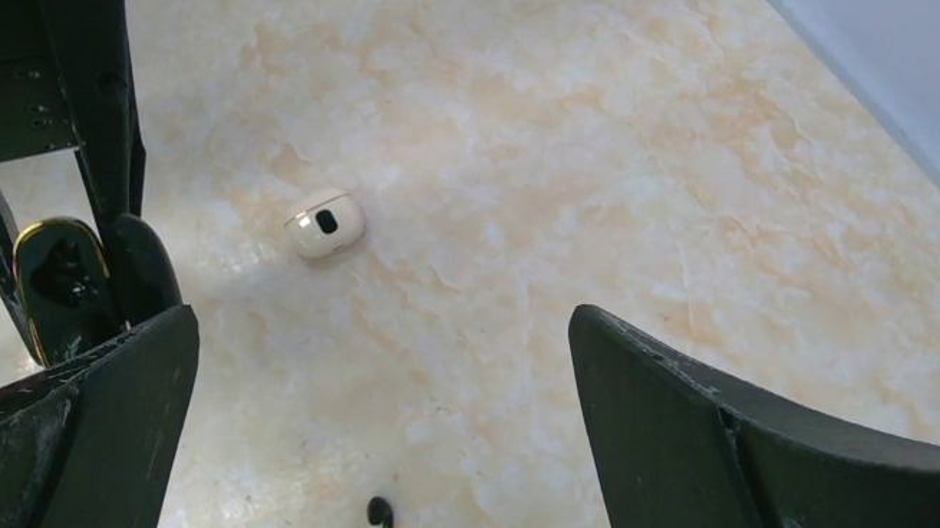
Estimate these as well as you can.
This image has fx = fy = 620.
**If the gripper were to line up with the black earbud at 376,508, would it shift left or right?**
left

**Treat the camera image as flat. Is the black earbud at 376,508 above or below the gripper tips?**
below

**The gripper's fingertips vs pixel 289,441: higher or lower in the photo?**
higher

